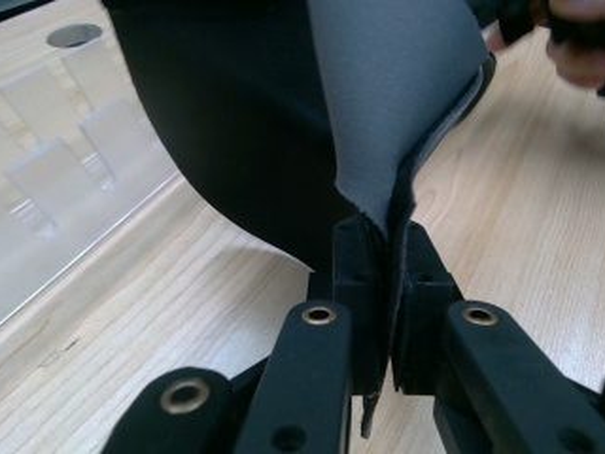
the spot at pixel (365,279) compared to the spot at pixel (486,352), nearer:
the spot at pixel (486,352)
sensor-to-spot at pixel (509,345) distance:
6 cm
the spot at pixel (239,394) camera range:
7 cm
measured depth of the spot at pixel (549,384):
5 cm
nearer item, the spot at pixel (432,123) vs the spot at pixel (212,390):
the spot at pixel (212,390)
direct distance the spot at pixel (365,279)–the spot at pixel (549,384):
4 cm
